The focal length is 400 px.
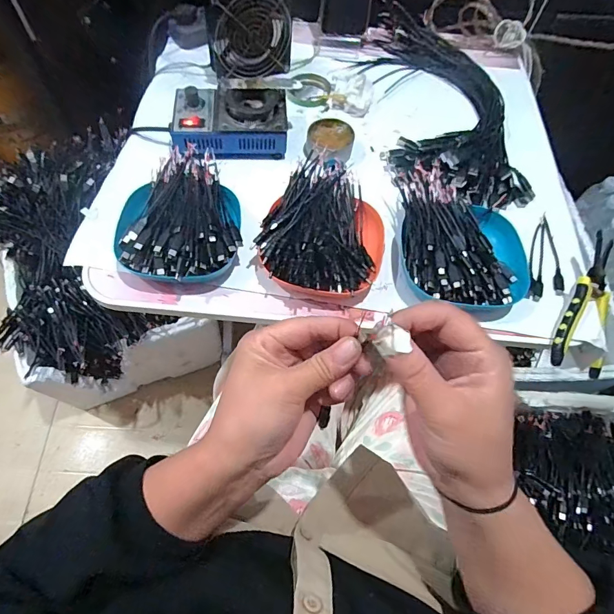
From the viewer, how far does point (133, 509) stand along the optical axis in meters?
0.275

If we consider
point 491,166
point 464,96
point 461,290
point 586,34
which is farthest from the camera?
point 586,34

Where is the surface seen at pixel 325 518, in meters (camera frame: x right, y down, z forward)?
(0.016, 0.186, 0.342)

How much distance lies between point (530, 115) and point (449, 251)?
348mm

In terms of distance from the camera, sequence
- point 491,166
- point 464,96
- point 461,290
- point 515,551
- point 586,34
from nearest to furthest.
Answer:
point 515,551 < point 461,290 < point 491,166 < point 464,96 < point 586,34

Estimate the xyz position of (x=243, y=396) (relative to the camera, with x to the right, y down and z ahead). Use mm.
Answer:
(-40, 56, 242)

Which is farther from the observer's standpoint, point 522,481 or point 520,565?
point 522,481

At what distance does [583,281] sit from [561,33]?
50.9cm

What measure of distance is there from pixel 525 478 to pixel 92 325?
2.479 ft

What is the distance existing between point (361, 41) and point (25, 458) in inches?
41.16

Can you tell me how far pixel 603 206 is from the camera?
0.976 meters

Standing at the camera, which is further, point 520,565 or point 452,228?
point 452,228

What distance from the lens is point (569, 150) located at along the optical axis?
0.993 meters

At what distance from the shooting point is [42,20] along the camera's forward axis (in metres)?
0.719

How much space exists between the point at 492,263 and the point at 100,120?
2.615 feet

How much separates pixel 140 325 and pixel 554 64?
3.397 ft

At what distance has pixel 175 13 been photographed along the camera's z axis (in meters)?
0.648

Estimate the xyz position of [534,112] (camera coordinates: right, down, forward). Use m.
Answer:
(0.342, -0.294, 0.641)

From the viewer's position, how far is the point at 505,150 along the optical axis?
0.585 metres

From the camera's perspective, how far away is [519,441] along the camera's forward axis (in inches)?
25.37

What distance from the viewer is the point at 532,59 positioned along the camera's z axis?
27.81 inches

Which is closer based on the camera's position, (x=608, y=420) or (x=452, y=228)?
(x=452, y=228)

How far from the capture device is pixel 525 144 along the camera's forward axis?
59.8 cm
